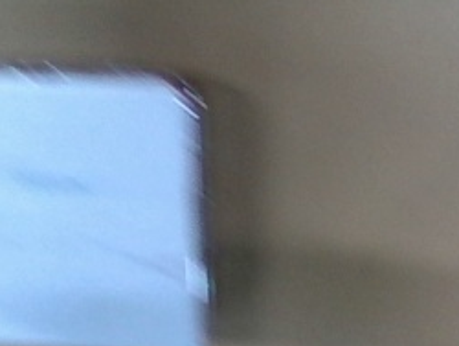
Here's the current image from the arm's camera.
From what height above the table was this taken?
0.189 meters
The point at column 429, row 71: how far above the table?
0.000 meters
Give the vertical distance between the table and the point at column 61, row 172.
0.021 meters
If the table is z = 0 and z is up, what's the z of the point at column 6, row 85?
0.019 meters
